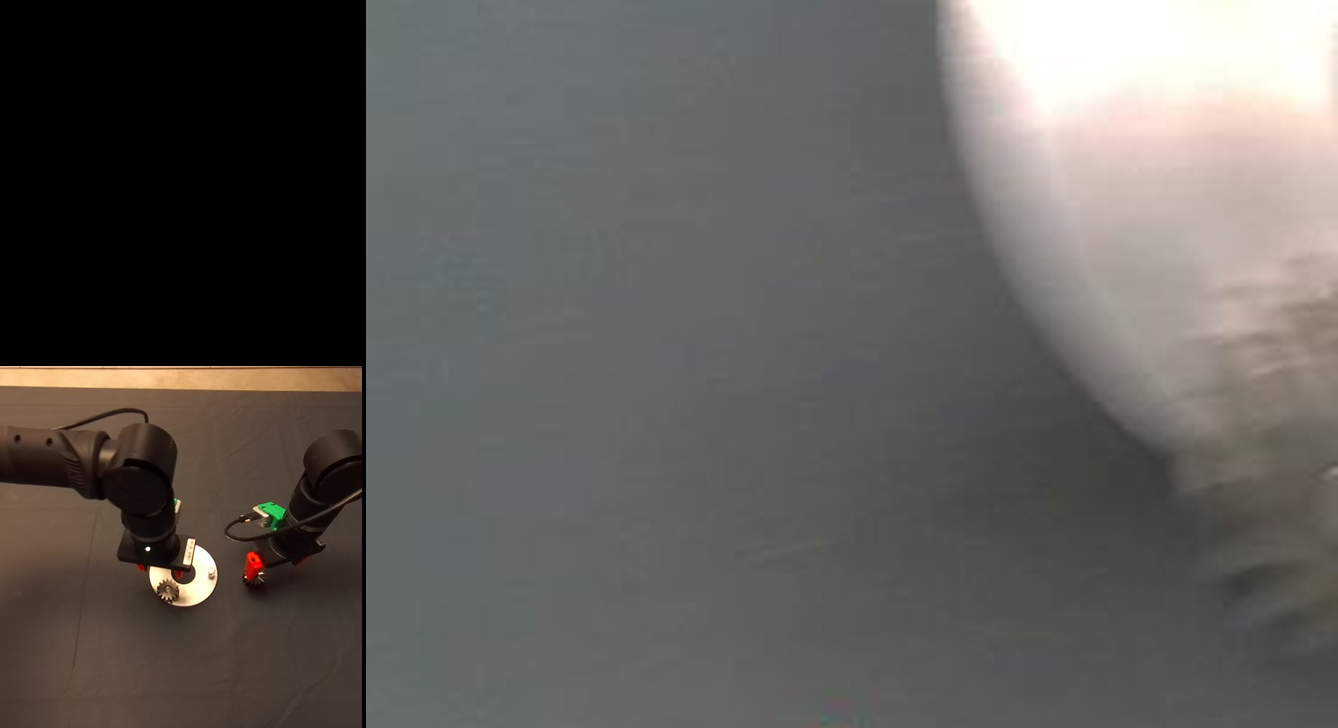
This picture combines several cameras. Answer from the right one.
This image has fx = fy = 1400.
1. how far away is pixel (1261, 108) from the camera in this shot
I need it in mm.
About 165 millimeters.
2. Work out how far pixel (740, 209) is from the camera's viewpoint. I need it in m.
It's roughly 0.182 meters from the lens.
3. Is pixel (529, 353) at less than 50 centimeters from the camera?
Yep.
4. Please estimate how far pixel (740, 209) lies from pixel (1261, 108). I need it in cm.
Estimated: 6.6 centimeters.
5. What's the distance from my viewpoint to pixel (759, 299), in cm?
Estimated at 18.6 centimeters.
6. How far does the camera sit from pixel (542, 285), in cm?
18.9 centimeters.
